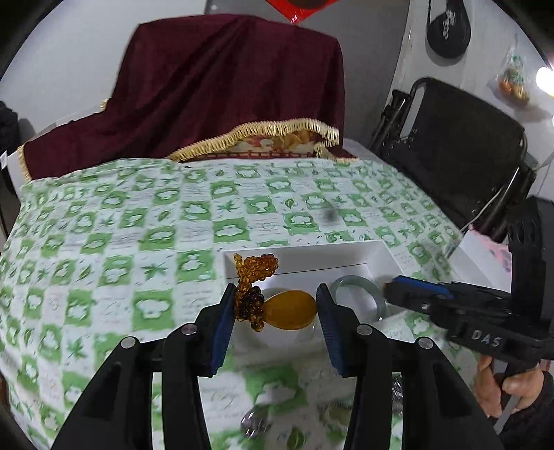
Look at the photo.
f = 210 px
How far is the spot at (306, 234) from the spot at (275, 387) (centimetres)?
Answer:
19.2 cm
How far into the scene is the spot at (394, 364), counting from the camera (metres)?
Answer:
0.061 m
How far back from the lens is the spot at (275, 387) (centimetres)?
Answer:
14.4 cm
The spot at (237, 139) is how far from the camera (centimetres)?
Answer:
39.0 cm
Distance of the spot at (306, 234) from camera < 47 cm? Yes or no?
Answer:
yes
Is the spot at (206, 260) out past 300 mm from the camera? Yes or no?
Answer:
no
